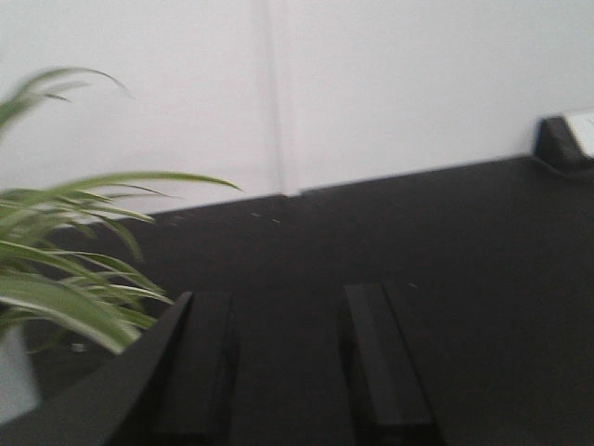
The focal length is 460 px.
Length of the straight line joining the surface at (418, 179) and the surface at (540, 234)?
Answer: ~21.2 cm
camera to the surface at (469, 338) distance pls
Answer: I'd say 48.2 cm.
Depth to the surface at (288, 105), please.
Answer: It's about 70.5 cm away.
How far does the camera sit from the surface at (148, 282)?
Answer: About 59.1 cm from the camera.
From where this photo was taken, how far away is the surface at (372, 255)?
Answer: 61.6 cm.
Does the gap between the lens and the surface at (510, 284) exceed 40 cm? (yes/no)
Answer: yes
